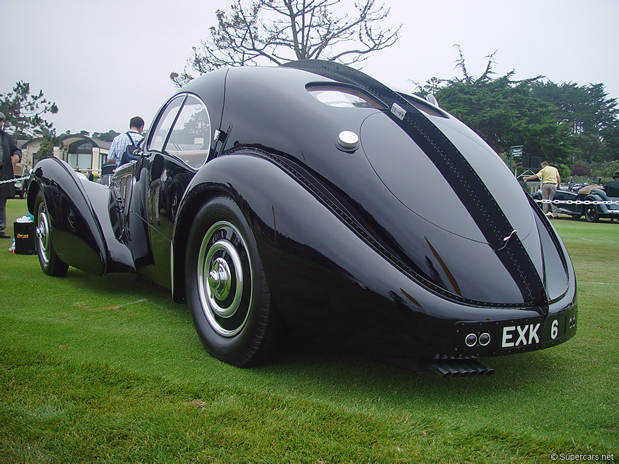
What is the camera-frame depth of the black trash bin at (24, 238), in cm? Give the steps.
Edges: (23, 222), (25, 255)
Actual size across the view ≈ 37.0 cm
Size in pixels = √((25 − 23)² + (255 − 222)²) = 33 px
Focal length ≈ 500 px
Distance = focal length × actual size ÷ size in pixels = 500 × 37.0 ÷ 33 = 560.6 cm
